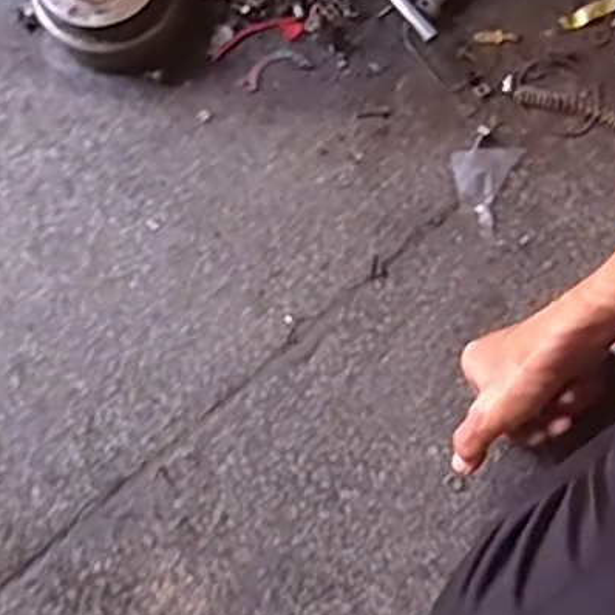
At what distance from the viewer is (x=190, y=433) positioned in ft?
2.060

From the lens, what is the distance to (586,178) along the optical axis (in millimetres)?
636

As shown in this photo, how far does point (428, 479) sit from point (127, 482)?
203 mm

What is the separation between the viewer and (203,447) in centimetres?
62.6

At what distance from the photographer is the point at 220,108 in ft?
2.160

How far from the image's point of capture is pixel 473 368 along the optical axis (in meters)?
0.553

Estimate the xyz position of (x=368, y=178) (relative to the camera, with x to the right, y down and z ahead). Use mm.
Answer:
(45, -95, 644)

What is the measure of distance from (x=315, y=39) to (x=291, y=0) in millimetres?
35

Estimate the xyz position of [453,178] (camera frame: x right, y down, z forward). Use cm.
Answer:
(10.6, -9.4, 63.6)

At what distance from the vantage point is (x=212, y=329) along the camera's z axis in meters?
0.637

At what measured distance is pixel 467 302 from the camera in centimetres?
63.0

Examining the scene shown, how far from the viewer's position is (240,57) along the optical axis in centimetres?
65.9

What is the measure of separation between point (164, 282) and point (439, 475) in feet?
0.768

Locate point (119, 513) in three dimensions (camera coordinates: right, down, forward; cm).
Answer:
(-12.4, 13.5, 62.4)

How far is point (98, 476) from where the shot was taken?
2.058 ft

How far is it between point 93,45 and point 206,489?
0.319m

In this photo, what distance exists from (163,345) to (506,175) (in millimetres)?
274

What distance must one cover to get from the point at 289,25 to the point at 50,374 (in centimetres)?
30.6
